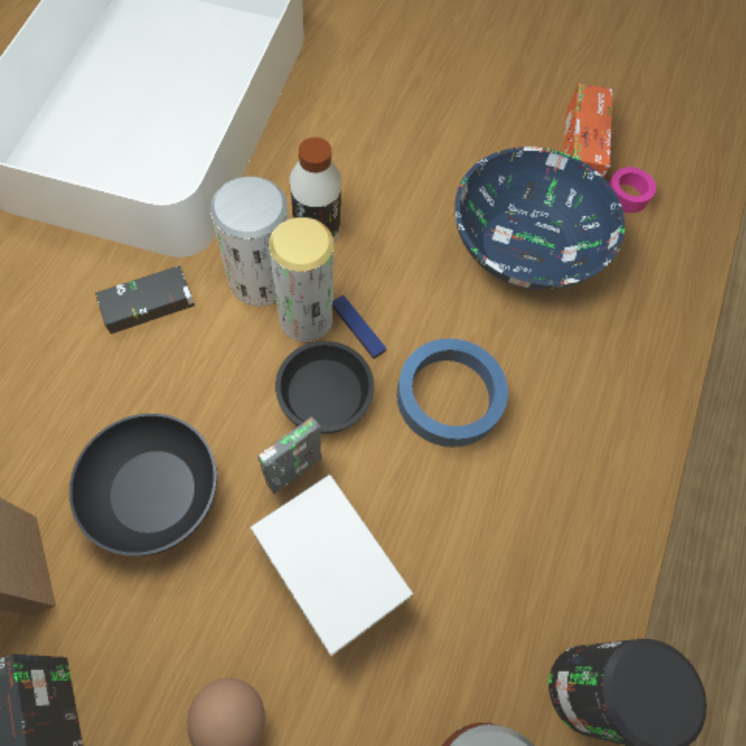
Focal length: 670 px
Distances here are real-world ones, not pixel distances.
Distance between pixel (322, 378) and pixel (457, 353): 5.1 in
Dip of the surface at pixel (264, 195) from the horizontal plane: 0°
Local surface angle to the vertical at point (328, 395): 90°
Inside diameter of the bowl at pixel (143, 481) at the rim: 4.6 in
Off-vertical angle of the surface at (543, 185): 38°
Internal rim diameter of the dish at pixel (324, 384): 3.2 in
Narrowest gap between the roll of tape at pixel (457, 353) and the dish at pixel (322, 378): 0.9 in
